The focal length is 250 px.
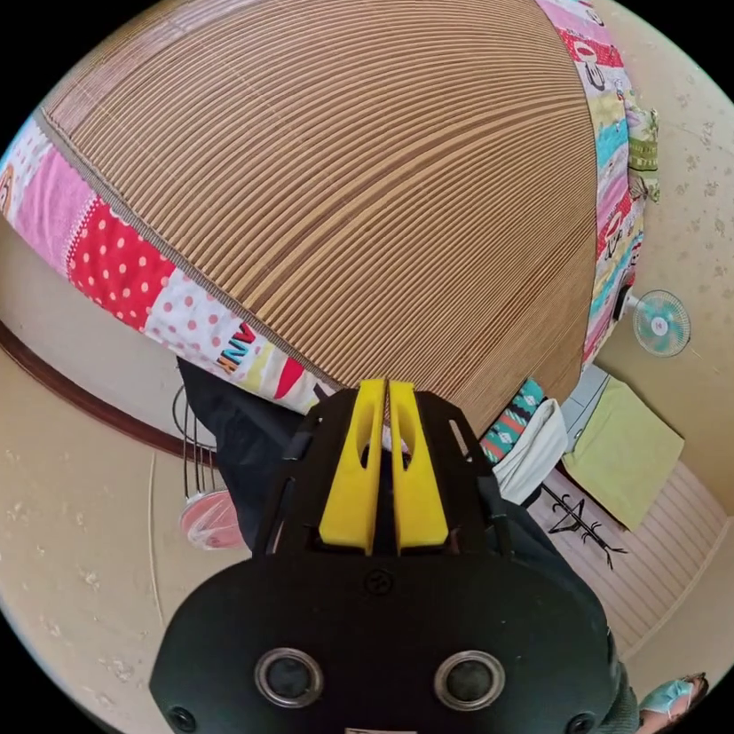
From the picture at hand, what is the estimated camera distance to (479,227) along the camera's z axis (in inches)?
10.21

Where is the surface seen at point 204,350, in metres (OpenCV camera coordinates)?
(-0.135, -0.016, 0.185)

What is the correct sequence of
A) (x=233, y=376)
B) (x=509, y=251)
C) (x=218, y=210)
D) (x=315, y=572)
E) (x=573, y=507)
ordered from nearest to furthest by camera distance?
(x=315, y=572) → (x=218, y=210) → (x=233, y=376) → (x=509, y=251) → (x=573, y=507)

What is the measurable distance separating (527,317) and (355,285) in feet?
1.198

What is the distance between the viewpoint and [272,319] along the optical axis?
20.6 centimetres

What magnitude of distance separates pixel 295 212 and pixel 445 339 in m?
0.245

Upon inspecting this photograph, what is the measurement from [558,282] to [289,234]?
1.705 feet

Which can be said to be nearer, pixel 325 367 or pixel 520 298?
pixel 325 367

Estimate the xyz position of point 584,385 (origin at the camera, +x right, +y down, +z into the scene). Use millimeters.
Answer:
(1588, 104, 1400)

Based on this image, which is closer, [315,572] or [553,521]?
[315,572]

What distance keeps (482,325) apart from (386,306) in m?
0.190

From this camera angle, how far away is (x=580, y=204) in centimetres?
32.4

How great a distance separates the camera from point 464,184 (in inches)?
8.64

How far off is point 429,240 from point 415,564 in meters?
0.270

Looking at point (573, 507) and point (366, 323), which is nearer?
point (366, 323)

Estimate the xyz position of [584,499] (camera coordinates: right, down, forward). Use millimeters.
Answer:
(1601, 954, 1233)

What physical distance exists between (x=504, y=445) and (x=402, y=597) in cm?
61.7

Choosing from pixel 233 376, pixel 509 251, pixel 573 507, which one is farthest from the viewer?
pixel 573 507

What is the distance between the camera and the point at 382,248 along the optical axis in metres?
0.223

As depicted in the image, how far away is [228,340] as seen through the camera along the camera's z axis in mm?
192

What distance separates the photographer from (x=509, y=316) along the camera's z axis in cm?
38.4

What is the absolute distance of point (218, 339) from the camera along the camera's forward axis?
0.188 meters

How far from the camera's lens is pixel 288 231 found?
179 millimetres
